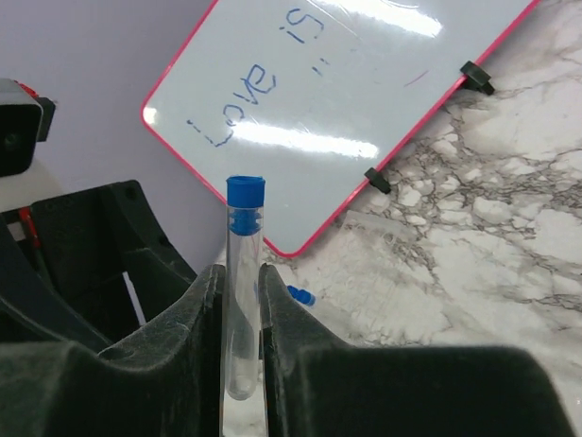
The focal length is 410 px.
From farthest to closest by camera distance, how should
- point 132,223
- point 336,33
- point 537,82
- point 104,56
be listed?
point 104,56 > point 336,33 > point 537,82 > point 132,223

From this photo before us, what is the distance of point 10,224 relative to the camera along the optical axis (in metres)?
0.170

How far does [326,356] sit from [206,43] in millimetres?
553

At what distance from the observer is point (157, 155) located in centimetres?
63.8

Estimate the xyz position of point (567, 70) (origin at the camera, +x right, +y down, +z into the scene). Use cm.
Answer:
(26.8, -14.4, 42.0)

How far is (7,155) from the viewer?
0.598ft

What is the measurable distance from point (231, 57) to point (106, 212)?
1.192 feet

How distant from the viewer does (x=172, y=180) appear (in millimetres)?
662

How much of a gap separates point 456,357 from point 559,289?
361 millimetres

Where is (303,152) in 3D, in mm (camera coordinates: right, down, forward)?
(15, -81, 510)

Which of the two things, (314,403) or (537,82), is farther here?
(537,82)

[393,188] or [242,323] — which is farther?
[393,188]

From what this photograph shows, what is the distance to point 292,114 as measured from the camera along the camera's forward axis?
1.669 ft

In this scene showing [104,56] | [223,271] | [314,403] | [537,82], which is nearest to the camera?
[314,403]

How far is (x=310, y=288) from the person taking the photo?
513 millimetres

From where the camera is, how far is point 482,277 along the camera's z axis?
1.245 ft

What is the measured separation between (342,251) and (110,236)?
1.093 feet

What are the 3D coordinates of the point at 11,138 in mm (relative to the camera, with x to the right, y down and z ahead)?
(-130, -37, 179)

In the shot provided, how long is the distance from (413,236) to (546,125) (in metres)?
0.161

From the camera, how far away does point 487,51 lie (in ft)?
1.499

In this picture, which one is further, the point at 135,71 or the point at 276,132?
the point at 135,71

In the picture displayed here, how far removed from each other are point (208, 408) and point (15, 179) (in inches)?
6.60

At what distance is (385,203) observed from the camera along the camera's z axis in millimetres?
495
